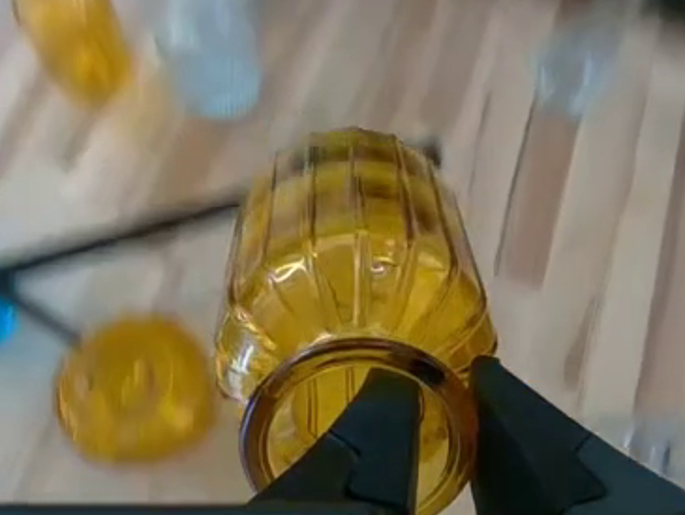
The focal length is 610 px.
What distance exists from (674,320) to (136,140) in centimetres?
43.6

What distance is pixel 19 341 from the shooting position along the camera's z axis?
418 mm

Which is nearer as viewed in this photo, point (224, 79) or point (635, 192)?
point (224, 79)

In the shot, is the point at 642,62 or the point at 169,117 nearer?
the point at 169,117

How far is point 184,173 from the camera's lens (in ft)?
1.528

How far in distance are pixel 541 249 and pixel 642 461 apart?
18.2 cm

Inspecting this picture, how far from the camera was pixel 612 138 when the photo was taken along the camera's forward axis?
1.653ft

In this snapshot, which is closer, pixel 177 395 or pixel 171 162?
pixel 177 395

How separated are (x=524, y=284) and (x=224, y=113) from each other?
0.869 feet

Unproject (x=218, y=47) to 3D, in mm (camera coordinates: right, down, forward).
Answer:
(-82, -140, 421)

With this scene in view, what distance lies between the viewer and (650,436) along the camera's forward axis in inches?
13.54

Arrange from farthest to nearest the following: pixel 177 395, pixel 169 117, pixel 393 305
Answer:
1. pixel 169 117
2. pixel 177 395
3. pixel 393 305

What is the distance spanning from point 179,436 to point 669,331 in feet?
1.212

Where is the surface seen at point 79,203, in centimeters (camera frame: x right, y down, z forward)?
(-18.7, -3.8, 45.2)

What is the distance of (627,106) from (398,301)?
1.633 ft

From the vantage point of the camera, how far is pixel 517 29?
0.534 metres

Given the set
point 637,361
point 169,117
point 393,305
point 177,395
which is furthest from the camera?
point 169,117

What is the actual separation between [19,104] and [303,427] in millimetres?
460

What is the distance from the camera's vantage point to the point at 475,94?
508 mm

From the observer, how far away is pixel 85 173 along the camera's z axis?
46.0 cm

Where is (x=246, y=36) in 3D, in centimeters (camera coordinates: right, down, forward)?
(-6.4, -15.0, 42.6)

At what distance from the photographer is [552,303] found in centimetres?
45.2

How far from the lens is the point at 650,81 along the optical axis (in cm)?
52.7
